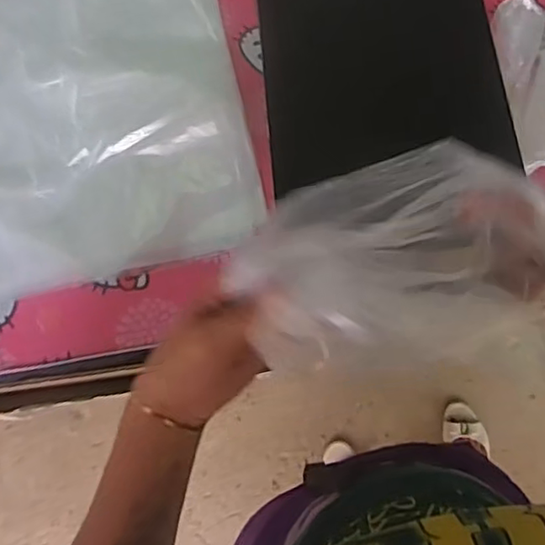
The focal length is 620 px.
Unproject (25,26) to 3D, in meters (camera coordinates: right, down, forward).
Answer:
(-0.293, -0.297, 0.759)

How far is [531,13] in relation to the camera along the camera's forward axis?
0.639 metres

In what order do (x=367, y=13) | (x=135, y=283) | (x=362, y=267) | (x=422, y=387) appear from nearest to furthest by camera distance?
1. (x=362, y=267)
2. (x=367, y=13)
3. (x=135, y=283)
4. (x=422, y=387)

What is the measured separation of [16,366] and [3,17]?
1.383 feet

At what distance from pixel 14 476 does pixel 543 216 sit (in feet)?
4.675

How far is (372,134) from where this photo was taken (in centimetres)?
60.4

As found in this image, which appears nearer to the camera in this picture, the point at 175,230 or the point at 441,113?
the point at 441,113

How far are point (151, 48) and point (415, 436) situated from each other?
1.087 metres

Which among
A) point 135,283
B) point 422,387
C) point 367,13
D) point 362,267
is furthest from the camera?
point 422,387

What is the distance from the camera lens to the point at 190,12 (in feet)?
2.439

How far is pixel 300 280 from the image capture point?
367 millimetres

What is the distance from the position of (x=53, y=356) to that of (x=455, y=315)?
426mm

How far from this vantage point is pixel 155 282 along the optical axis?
661 millimetres

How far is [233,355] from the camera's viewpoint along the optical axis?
39.5 cm

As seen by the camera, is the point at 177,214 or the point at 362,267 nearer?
the point at 362,267

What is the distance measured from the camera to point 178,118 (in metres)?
0.692

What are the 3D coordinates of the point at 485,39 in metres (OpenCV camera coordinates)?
(0.229, -0.250, 0.622)

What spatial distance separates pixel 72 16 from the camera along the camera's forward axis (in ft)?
2.474

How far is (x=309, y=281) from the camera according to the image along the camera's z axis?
36.7cm

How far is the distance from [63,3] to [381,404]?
3.558 ft

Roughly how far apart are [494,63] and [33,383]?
22.30 inches

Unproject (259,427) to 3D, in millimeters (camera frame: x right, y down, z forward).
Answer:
(-24, 356, 1512)

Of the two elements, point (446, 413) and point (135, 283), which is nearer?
point (135, 283)
